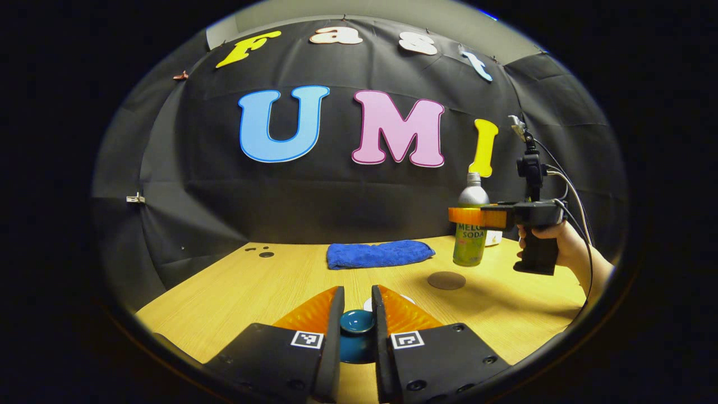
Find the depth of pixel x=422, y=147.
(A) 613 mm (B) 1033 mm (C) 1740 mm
A
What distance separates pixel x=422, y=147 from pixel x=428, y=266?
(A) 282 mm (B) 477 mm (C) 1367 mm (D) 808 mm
B
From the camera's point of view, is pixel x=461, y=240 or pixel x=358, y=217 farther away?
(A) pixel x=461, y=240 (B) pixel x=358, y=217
B
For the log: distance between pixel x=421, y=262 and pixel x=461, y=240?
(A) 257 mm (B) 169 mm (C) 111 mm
A
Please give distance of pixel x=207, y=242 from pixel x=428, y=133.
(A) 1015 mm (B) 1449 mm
A
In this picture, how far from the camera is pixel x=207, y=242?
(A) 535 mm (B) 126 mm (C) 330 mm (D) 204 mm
A
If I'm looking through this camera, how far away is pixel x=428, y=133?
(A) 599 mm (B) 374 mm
A
